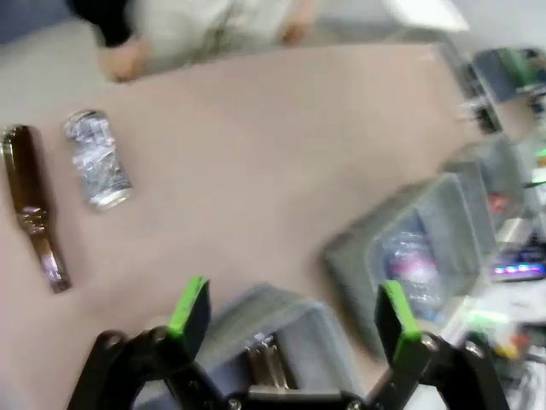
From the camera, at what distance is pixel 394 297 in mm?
117

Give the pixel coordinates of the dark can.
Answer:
[99, 159]

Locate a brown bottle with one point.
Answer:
[33,206]
